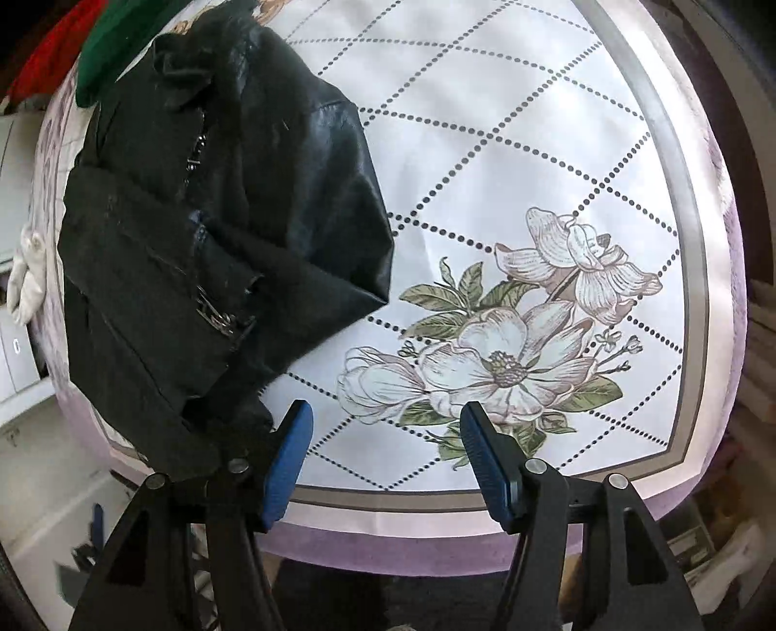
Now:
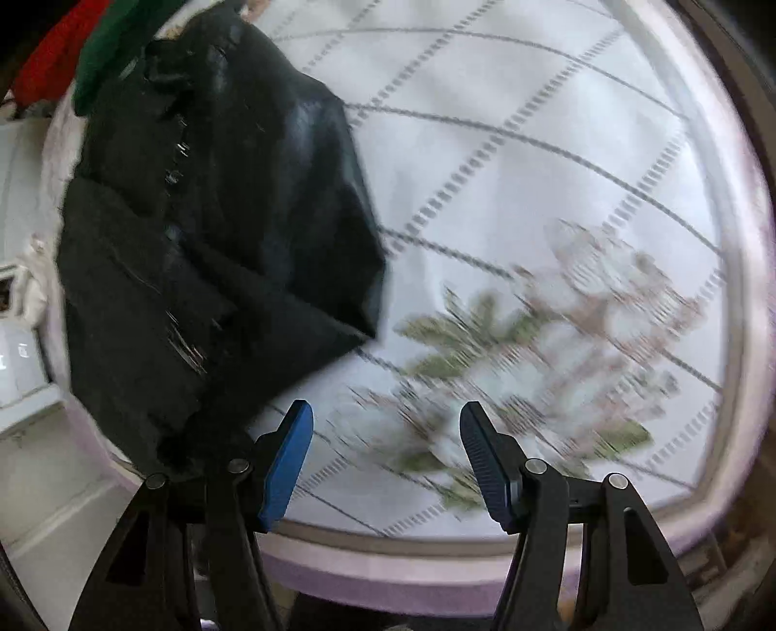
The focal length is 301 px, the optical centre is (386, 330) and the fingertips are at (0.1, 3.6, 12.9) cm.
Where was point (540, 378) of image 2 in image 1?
[522, 338]
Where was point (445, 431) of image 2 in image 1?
[443, 386]
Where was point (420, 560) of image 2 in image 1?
[421, 516]
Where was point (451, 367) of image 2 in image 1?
[447, 328]
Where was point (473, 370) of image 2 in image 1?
[466, 330]
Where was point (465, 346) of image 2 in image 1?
[458, 310]
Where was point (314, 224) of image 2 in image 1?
[332, 208]
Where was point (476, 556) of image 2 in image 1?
[473, 509]
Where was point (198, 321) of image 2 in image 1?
[228, 291]
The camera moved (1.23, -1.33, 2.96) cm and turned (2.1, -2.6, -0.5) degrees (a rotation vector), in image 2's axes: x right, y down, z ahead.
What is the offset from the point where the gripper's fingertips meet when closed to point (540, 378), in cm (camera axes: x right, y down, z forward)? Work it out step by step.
Match in image 1: (522, 338)
Lens distortion: too large to triangulate
Estimated depth ≈ 13.9 cm
Right of the camera ≈ 7.9 cm
Down from the camera ≈ 2.5 cm
Offset = (right, down, depth) - fingertips = (7.9, 2.5, 13.9) - (0.1, 3.6, 12.9) = (7.8, -1.1, 1.0) cm
If I closed now, would that point be between the fingertips? no
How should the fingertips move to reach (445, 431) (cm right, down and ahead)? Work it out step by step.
Match in image 1: (443, 386)
Lens distortion: too large to triangulate
Estimated depth ≈ 16.0 cm
Right of the camera ≈ 3.3 cm
Down from the camera ≈ 5.7 cm
Offset = (right, down, depth) - fingertips = (3.3, 5.7, 16.0) - (0.1, 3.6, 12.9) = (3.2, 2.1, 3.1) cm
If I closed now, would that point be between the fingertips? no
